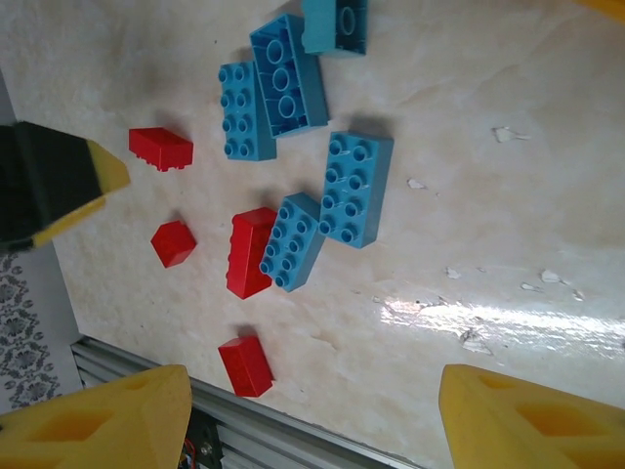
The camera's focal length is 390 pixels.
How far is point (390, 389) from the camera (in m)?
0.27
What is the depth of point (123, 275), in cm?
47.8
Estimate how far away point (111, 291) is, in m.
0.52
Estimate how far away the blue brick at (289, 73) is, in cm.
24.1
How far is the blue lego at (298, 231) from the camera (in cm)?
28.1
